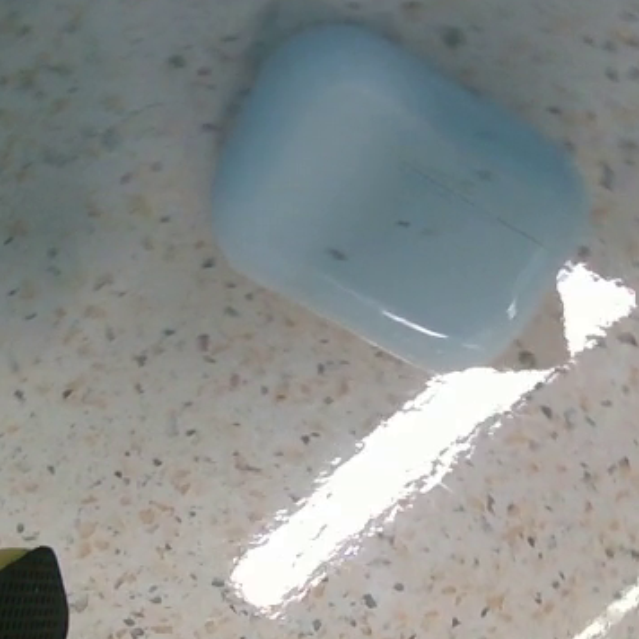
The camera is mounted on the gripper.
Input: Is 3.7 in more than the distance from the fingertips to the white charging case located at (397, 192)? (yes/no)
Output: Yes.
